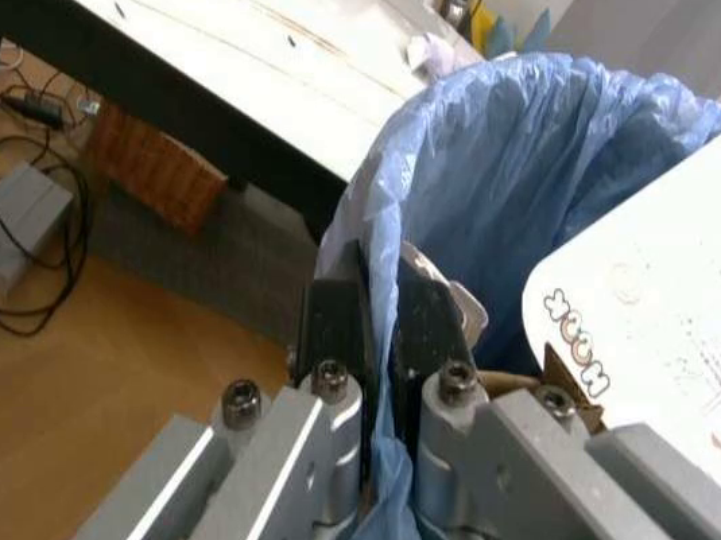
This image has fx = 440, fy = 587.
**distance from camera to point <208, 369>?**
1.05 metres

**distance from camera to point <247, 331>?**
1.19 metres

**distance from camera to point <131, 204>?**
1.00 metres

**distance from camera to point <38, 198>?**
0.93 metres

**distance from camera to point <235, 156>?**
0.28 metres

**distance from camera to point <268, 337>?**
1.23 metres

